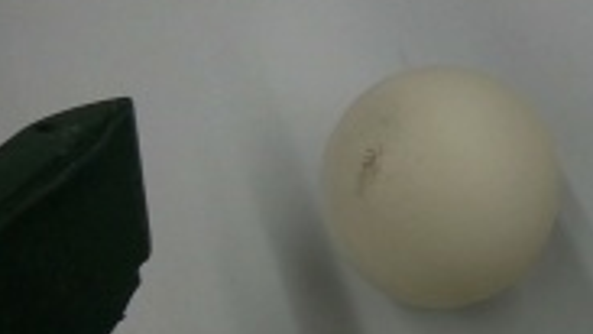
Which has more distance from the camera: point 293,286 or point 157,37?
point 157,37
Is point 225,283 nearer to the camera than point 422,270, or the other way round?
point 422,270
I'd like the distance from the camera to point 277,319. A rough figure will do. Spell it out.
thirteen centimetres
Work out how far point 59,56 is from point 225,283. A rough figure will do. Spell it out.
six centimetres
